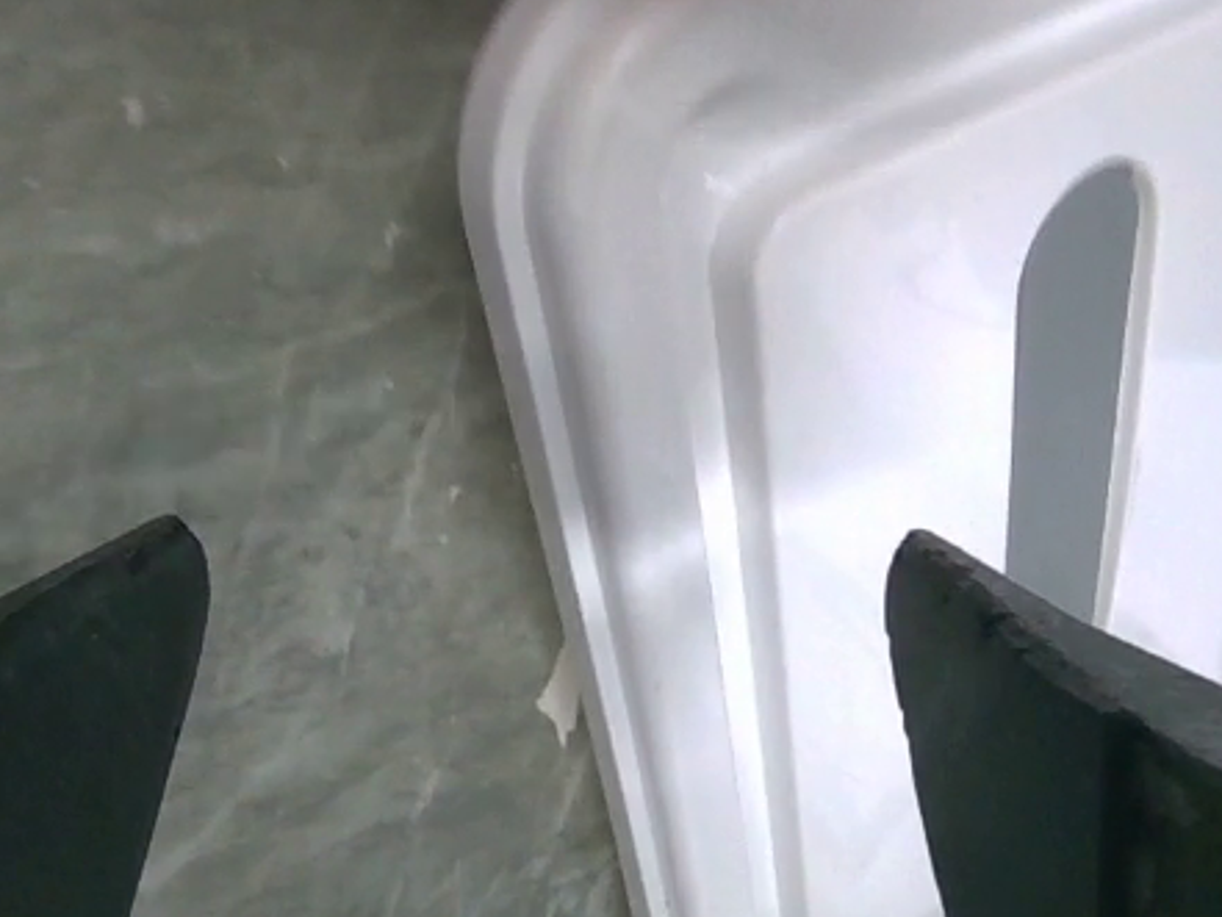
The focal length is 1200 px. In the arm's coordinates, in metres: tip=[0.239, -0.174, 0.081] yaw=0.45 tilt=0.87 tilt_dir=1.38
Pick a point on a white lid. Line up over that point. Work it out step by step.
White lid: at (957, 76)
Where the gripper would land: (316, 421)
Offset right in the image ≈ 0.083 m
Offset up in the image ≈ 0.059 m
Image right, in the arm's axes = (cos(yaw), sin(yaw)) = (cos(0.45), sin(0.45)) = (0.900, 0.435)
Image up, in the arm's axes = (-sin(yaw), cos(yaw)) = (-0.435, 0.900)
Move = offset right × image right + offset up × image up = 0.083 × (0.900, 0.435) + 0.059 × (-0.435, 0.900) = (0.049, 0.089) m
Target = tip + move = (0.239, -0.174) + (0.049, 0.089) = (0.288, -0.085) m
Distance to move = √(0.049² + 0.089²) = 0.102 m
Lined up before moving (within 0.02 m)? 0.102 ≥ 0.02, so no
